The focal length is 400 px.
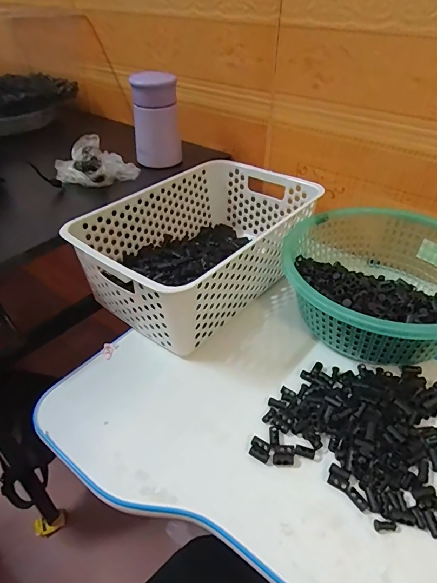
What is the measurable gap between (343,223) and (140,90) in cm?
34.5

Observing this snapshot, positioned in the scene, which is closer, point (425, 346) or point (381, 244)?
point (425, 346)

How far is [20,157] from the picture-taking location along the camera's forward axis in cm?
60.8

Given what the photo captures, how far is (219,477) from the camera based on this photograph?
350 mm

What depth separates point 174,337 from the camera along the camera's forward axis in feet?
1.426

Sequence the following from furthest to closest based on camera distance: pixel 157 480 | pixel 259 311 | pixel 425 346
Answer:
pixel 259 311 → pixel 425 346 → pixel 157 480

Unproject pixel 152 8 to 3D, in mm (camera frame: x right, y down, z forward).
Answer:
(-118, -506, 708)

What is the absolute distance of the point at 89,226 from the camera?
19.64 inches

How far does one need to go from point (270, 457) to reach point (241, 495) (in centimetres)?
4.1

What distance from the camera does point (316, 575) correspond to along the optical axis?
0.295 m

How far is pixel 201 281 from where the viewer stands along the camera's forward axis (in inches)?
15.42

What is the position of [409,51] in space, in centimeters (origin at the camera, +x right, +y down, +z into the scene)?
(22.4, -28.2, 46.5)

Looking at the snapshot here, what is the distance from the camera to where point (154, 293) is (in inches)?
15.63

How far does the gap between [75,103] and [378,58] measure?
2.092 feet

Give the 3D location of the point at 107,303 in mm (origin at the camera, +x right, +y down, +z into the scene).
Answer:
(-137, 14, 487)

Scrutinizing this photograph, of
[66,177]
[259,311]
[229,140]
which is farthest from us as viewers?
[229,140]

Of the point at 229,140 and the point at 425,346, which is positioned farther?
the point at 229,140

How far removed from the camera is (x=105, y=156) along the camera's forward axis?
1.881 feet

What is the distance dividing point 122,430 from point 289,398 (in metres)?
0.169

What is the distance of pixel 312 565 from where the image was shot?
299 mm

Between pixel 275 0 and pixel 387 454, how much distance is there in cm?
57.7

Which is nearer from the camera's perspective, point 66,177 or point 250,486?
point 250,486

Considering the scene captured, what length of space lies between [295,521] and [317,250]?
34.2 centimetres
